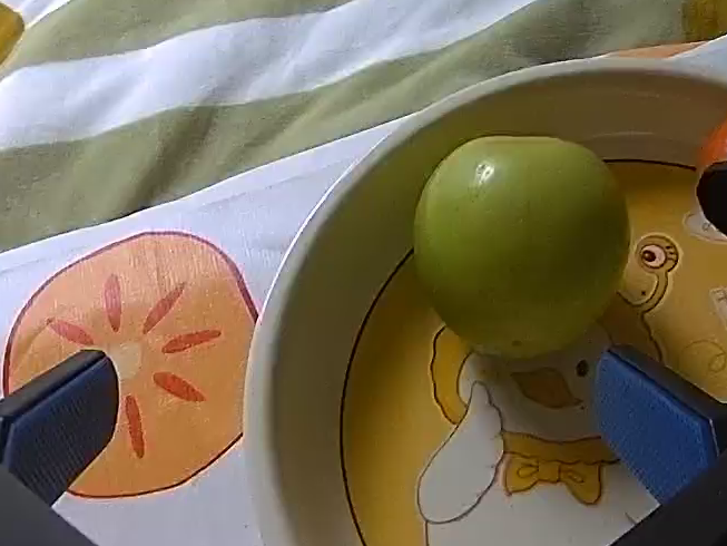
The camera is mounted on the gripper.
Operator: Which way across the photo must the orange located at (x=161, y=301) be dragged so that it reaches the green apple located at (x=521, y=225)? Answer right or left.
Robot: Right
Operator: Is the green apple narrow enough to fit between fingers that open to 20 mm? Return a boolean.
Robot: False
